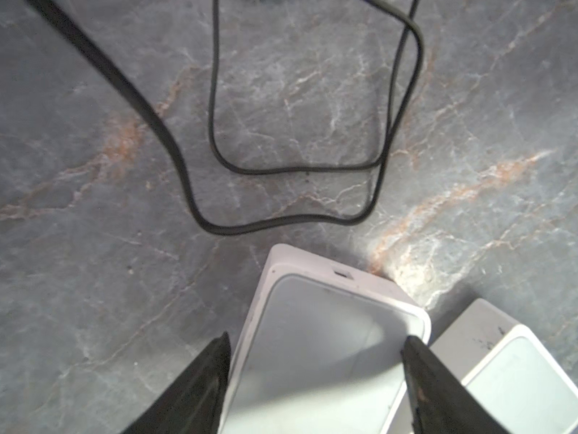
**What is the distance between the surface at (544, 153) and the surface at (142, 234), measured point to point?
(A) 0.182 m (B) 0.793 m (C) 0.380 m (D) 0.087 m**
(A)

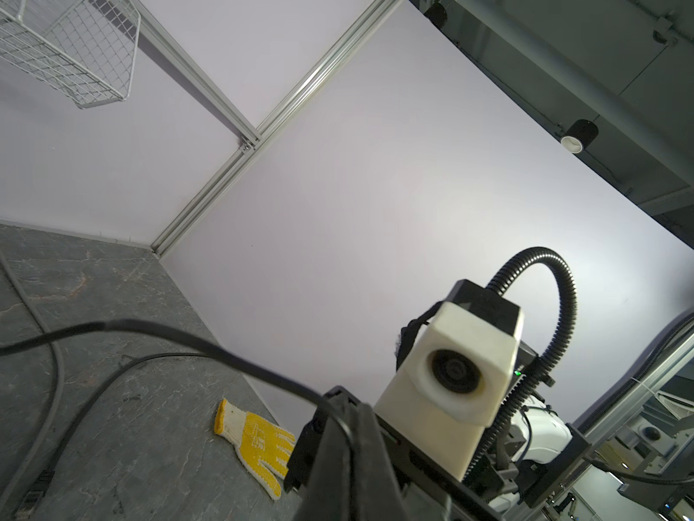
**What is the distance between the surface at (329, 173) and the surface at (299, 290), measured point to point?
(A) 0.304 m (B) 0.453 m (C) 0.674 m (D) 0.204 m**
(A)

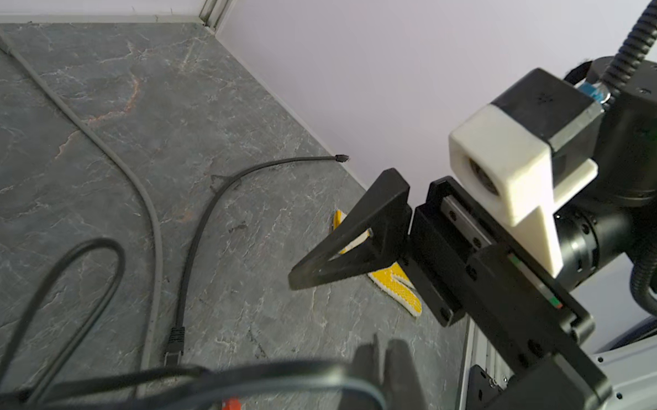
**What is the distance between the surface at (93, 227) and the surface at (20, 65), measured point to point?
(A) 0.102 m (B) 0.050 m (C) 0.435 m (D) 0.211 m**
(D)

